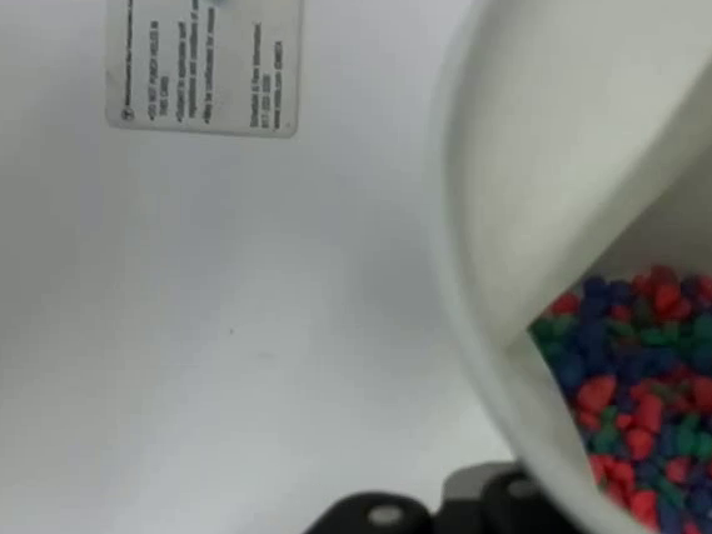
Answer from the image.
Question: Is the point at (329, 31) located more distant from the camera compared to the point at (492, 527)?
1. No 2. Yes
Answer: 2

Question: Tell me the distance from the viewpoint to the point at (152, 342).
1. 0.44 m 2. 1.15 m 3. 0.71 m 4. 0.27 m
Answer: 4

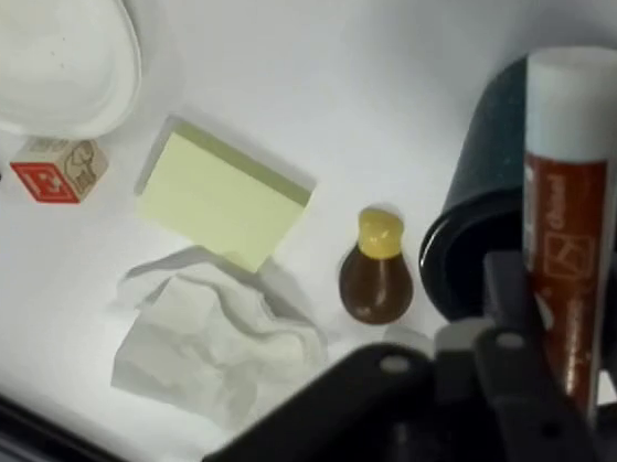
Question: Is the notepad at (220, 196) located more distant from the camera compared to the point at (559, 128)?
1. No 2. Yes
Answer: 2

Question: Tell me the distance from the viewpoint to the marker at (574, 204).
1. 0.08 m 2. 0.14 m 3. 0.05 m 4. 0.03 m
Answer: 2

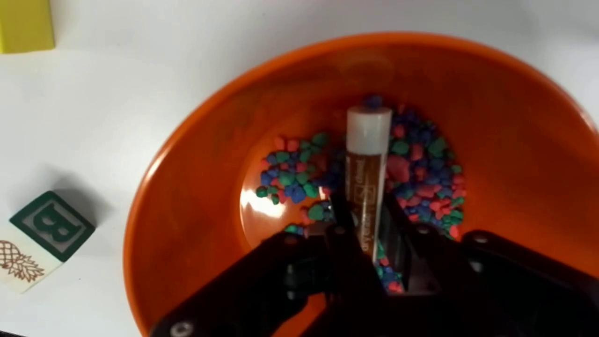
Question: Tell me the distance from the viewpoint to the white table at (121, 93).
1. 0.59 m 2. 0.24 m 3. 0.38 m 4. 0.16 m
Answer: 4

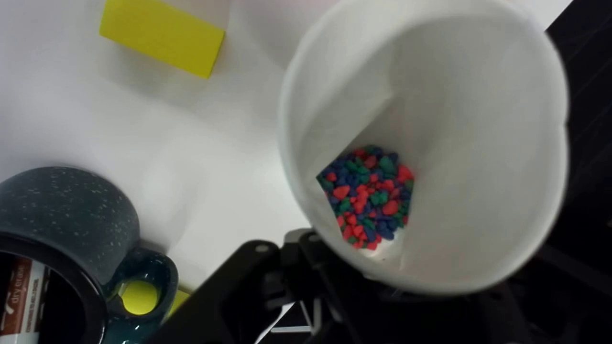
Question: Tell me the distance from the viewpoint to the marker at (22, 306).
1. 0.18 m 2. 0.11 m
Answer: 1

